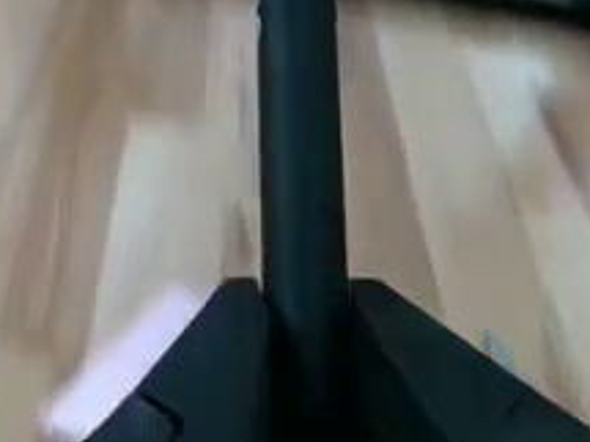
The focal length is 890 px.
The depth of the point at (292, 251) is 9.6 cm.
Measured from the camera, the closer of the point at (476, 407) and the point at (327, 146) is the point at (476, 407).
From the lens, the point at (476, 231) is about 39.9 cm away.
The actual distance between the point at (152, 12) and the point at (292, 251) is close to 40.8 cm.
